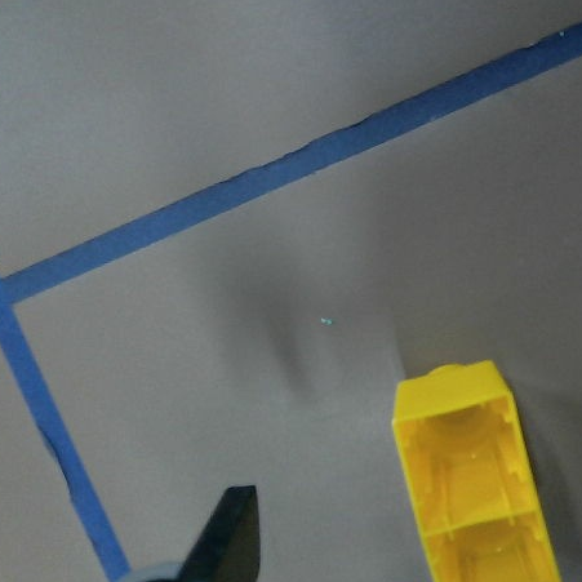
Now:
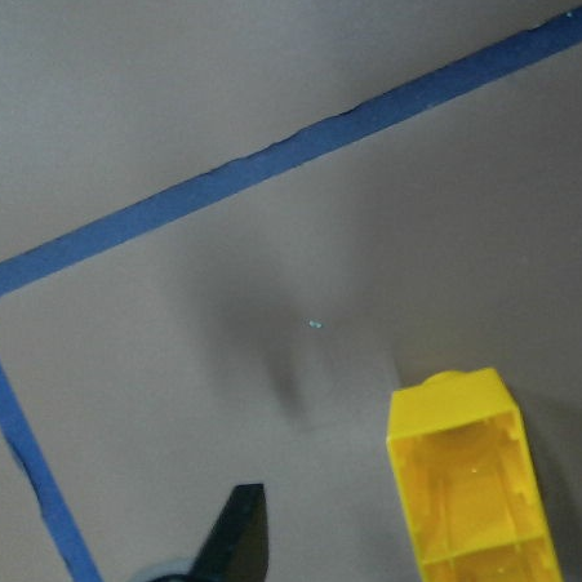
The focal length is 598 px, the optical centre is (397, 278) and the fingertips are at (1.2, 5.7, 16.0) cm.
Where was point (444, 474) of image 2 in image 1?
[446, 459]
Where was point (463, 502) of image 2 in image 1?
[463, 483]
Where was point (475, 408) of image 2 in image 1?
[473, 394]
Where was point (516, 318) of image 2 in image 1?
[513, 315]
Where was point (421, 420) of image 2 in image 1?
[423, 405]
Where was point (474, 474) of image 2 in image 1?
[473, 459]
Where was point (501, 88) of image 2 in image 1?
[499, 101]
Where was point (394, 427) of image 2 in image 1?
[399, 412]
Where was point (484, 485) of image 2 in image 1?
[482, 468]
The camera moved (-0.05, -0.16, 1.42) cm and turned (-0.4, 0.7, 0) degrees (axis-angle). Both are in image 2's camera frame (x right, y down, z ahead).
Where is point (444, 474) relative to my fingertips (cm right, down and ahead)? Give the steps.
Match in image 1: (446, 459)
Lens distortion: small
Without the rotation = (446, 459) rotated by (0.4, -0.7, 0) degrees = (439, 454)
Disparity in y = 454 - 474 = -20 px
Pixels from centre = 454 - 278 = 176 px
Depth = (focal length × move down - pixels from centre × move ahead) / disparity = (598 × (-0.16) - 176 × 1.42) / (-20) = (-95.68 - 249.92) / (-20) = -345.6 / (-20) = 17.3 cm
Right of the camera = (x - centre x) × depth / focal length = (444 - 397) × 17.3 / 598 = 1.4 cm
Down from the camera = (y - centre y) × depth / focal length = (474 - 278) × 17.3 / 598 = 5.7 cm
Offset = (right, down, depth) - fingertips = (1.4, 5.7, 17.3) - (1.2, 5.7, 16.0) = (0.2, 0.0, 1.3) cm
Between the fingers? maybe
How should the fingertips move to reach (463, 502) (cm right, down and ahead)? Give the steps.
Match in image 1: (463, 483)
Lens distortion: small
Without the rotation = (463, 483) rotated by (0.4, -0.7, 0) degrees = (455, 478)
Disparity in y = 478 - 502 = -24 px
Pixels from centre = 478 - 278 = 200 px
Depth = (focal length × move down - pixels from centre × move ahead) / disparity = (598 × (-0.16) - 200 × 1.42) / (-24) = (-95.68 - 284) / (-24) = -379.68 / (-24) = 15.8 cm
Right of the camera = (x - centre x) × depth / focal length = (463 - 397) × 15.8 / 598 = 1.7 cm
Down from the camera = (y - centre y) × depth / focal length = (502 - 278) × 15.8 / 598 = 5.9 cm
Offset = (right, down, depth) - fingertips = (1.7, 5.9, 15.8) - (1.2, 5.7, 16.0) = (0.5, 0.2, -0.2) cm
Between the fingers? yes
